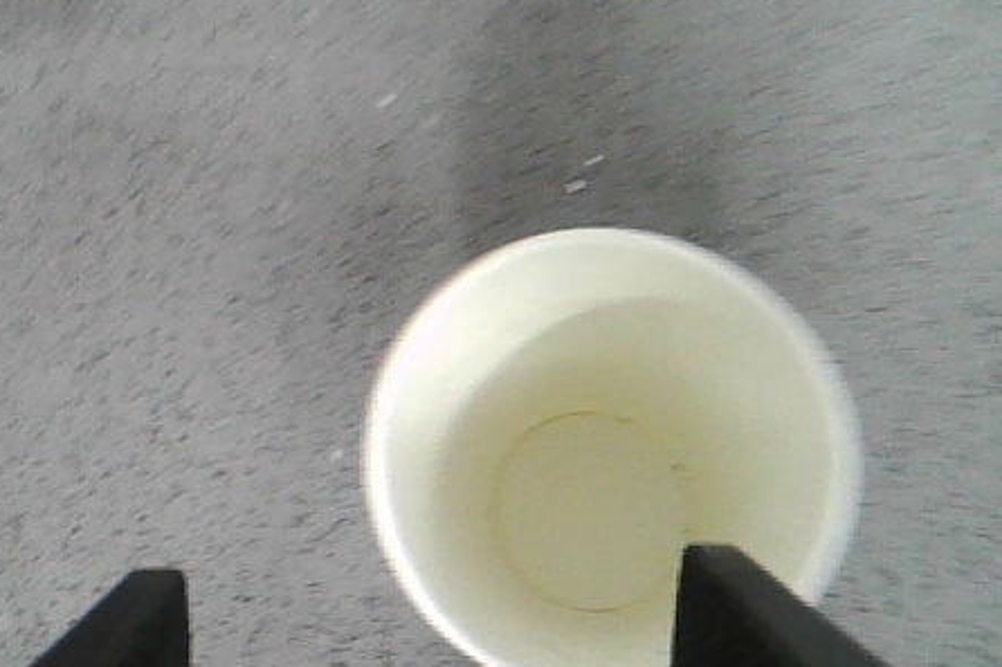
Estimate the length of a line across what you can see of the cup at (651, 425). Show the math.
Physical size: about 9.0 cm
Edge pixels: (405, 588), (805, 324)
Size in the image = sqrt((805 - 405)^2 + (588 - 324)^2) = 479 px
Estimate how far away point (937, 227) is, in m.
0.34
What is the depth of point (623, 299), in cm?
23.6
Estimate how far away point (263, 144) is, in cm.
37.3
